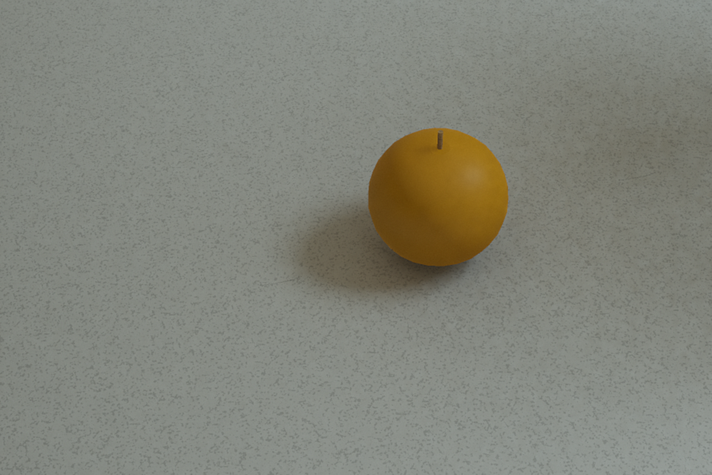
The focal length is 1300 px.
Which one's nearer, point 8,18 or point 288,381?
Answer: point 288,381
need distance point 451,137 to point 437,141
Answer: approx. 1.3 cm
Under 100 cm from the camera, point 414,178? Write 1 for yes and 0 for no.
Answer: 1
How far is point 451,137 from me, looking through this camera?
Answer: approx. 63.3 cm
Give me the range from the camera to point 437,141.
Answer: approx. 62.2 cm
